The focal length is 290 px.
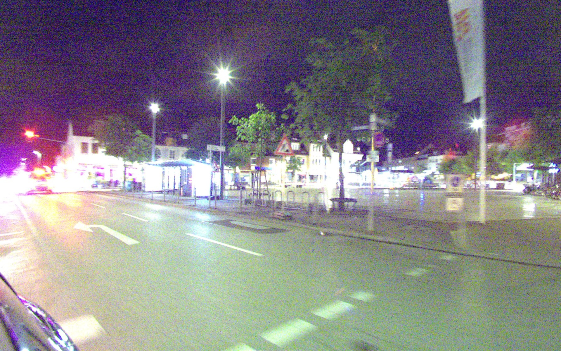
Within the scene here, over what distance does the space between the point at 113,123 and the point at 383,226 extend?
105ft

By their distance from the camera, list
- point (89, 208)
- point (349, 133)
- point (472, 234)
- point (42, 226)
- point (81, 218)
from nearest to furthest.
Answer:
point (472, 234) → point (42, 226) → point (81, 218) → point (349, 133) → point (89, 208)

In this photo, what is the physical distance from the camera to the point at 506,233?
304 inches

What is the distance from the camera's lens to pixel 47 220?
32.2 ft

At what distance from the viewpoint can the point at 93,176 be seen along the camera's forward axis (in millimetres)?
40599

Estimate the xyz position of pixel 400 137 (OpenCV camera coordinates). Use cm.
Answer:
(330, -97, 775)

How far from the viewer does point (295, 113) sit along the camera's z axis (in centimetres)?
1262

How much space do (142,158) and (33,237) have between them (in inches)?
884

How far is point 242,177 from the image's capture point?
52.9 meters

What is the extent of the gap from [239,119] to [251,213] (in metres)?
5.78

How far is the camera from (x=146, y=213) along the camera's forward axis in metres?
12.1

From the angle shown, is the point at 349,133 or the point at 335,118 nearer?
the point at 335,118

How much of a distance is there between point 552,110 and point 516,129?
236 ft

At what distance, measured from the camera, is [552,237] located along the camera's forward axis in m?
7.27

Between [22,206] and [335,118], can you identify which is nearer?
[335,118]

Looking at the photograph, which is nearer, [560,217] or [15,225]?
[15,225]

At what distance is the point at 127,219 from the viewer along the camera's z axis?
10.2 metres

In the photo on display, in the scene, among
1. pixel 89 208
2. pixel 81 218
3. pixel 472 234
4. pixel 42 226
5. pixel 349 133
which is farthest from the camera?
pixel 89 208

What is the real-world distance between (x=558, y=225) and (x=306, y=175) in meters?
61.5

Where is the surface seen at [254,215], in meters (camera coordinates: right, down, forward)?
(-0.81, 1.52, 11.08)

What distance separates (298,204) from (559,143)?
21.4 m

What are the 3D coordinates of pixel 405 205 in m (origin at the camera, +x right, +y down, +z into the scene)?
(6.68, 1.56, 15.00)

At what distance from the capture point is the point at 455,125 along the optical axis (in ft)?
30.8
